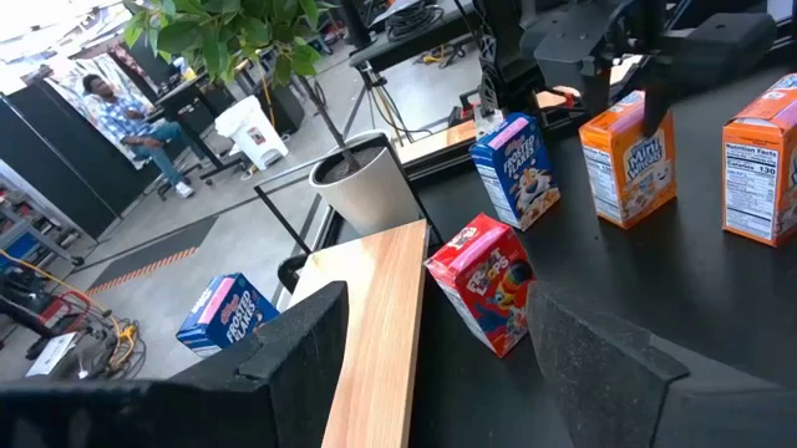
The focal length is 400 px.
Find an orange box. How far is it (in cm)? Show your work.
Pixel: (629, 159)
Edge pixels: (588, 168), (673, 150)
Size in pixels = sqrt((673 - 588)**2 + (168 - 150)**2) = 87 px
Physical size ~ 8.3 cm
Distance = focal length * physical size / size in pixels = 400 * 8.3 / 87 = 38.2 cm
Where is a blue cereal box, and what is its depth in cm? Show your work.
Pixel: (507, 153)
Edge pixels: (486, 186), (548, 158)
Size in pixels = sqrt((548 - 486)**2 + (186 - 158)**2) = 68 px
Physical size ~ 8.2 cm
Distance = focal length * physical size / size in pixels = 400 * 8.2 / 68 = 48.2 cm
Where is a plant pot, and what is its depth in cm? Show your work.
Pixel: (371, 198)
Edge pixels: (329, 202), (399, 172)
Size in pixels = sqrt((399 - 329)**2 + (202 - 172)**2) = 76 px
Physical size ~ 10.6 cm
Distance = focal length * physical size / size in pixels = 400 * 10.6 / 76 = 55.8 cm
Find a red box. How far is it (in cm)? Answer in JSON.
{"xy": [480, 266], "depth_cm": 33.9}
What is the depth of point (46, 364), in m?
2.649
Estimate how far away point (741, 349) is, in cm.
30.3
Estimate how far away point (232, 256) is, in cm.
287.3
